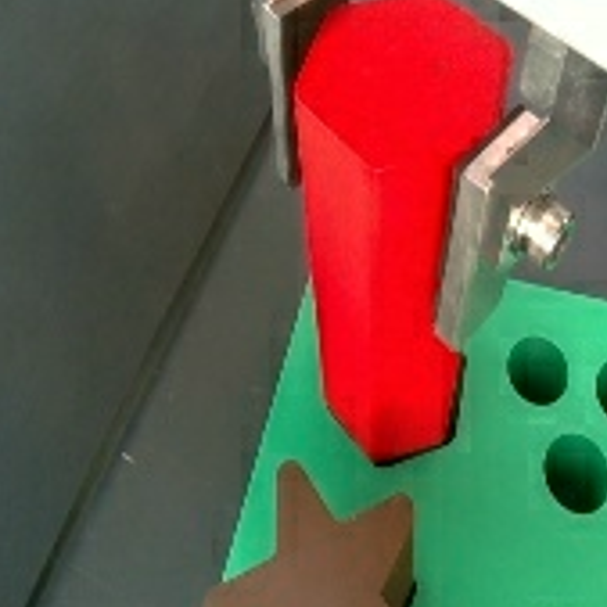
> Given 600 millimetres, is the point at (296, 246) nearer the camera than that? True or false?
true
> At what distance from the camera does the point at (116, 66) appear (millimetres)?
294 millimetres
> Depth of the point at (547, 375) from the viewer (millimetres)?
216 millimetres
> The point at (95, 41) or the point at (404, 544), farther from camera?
the point at (95, 41)
